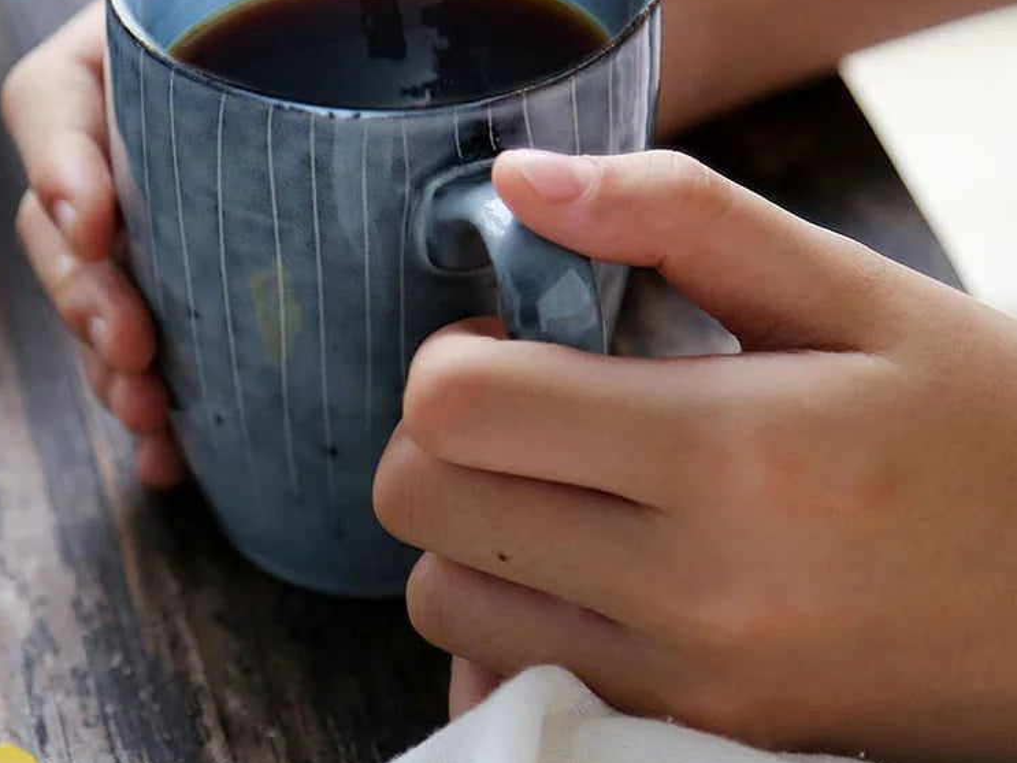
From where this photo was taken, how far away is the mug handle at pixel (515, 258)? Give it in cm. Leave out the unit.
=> 39.8
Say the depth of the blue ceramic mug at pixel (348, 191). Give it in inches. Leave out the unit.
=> 16.1
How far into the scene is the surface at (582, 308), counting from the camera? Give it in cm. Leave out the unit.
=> 40.4
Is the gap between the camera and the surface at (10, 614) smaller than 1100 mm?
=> Yes
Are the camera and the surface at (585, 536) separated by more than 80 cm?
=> No
